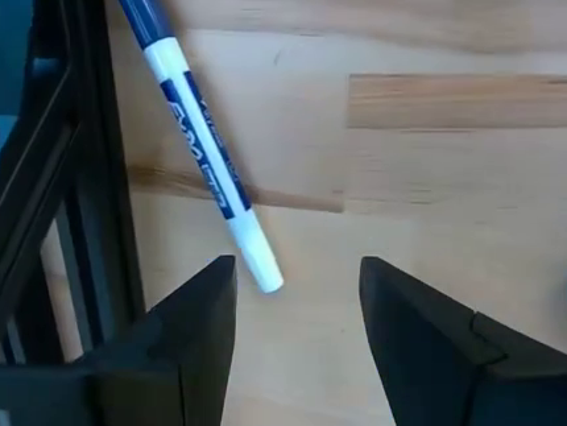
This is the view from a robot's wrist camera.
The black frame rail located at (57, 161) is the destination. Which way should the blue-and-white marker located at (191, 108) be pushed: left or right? Left.
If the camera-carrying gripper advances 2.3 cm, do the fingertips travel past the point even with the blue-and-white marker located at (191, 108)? Nope.
